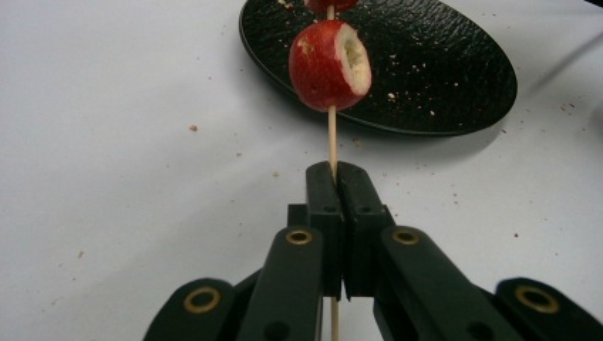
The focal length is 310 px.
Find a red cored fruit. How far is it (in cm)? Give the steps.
Pixel: (329, 66)
Opposite edges: (292, 84), (365, 48)
Apparent size = sqrt((365 - 292)**2 + (84 - 48)**2) = 81 px
Real size ~ 2.3 cm
Depth = focal length * real size / apparent size = 310 * 2.3 / 81 = 8.8 cm
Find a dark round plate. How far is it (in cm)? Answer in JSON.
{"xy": [443, 93], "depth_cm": 21.8}
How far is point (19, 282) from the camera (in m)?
0.119
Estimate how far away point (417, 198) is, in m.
0.172
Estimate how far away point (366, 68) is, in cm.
8.9
